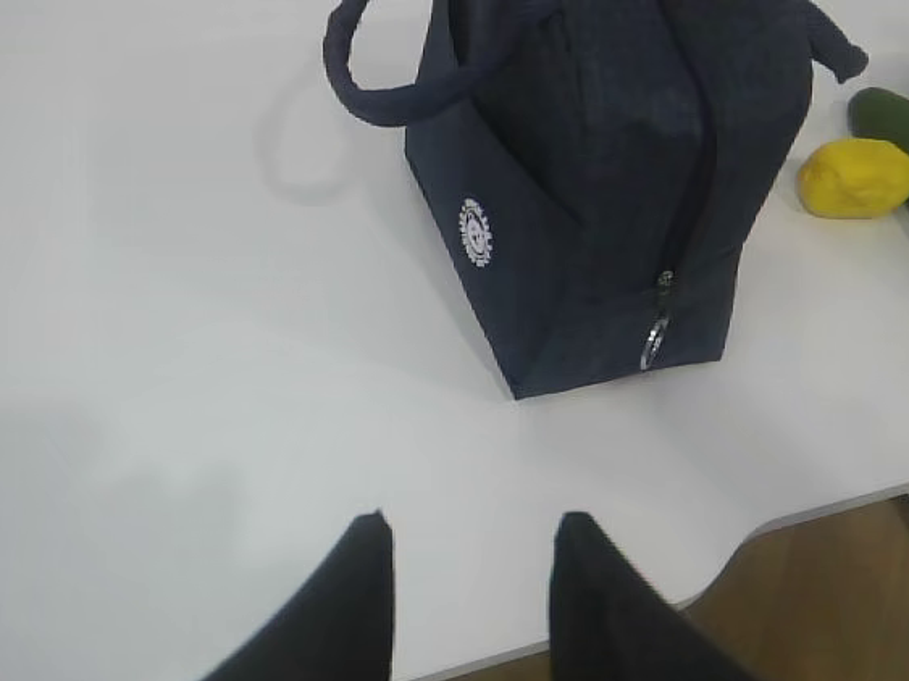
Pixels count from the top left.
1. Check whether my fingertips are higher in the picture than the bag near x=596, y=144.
no
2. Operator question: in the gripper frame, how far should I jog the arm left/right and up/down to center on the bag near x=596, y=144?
right 5.1 cm / up 4.0 cm
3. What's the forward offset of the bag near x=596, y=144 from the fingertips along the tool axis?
around 22.6 cm
